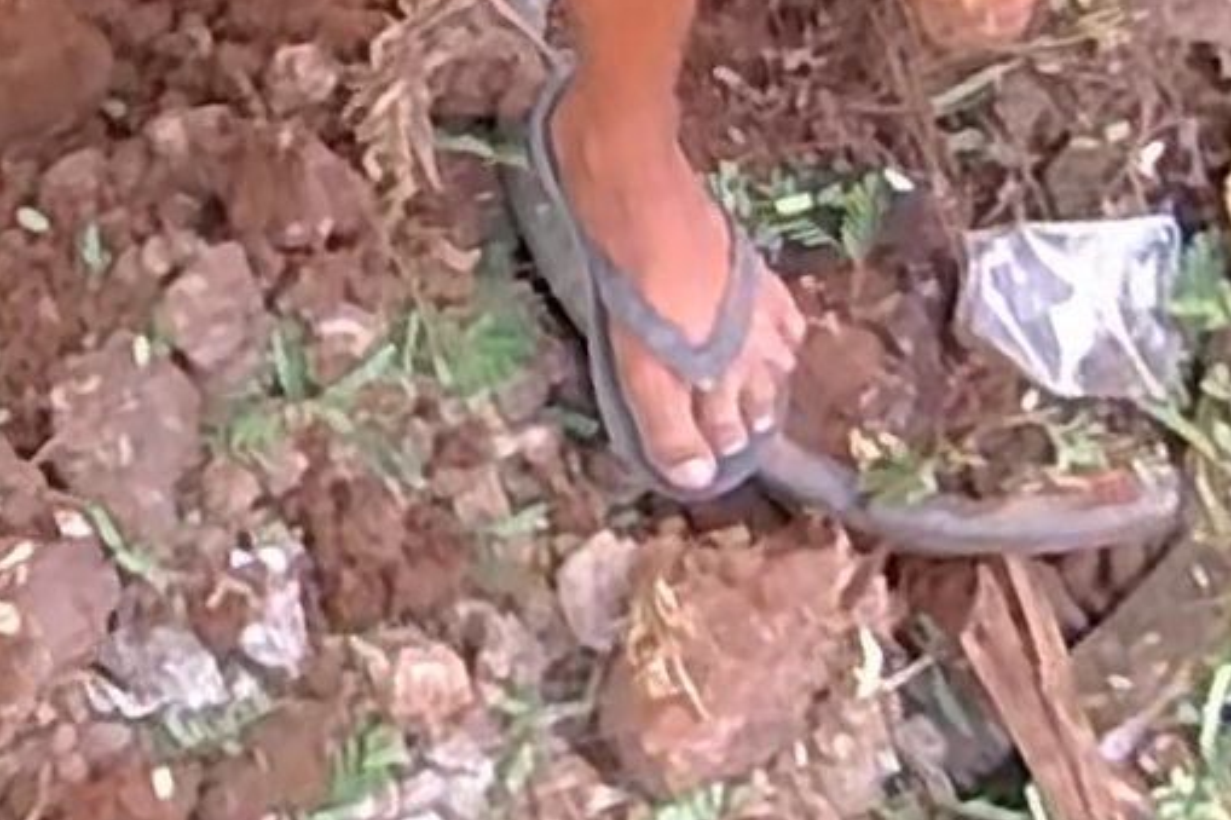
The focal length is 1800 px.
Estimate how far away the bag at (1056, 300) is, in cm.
95.5
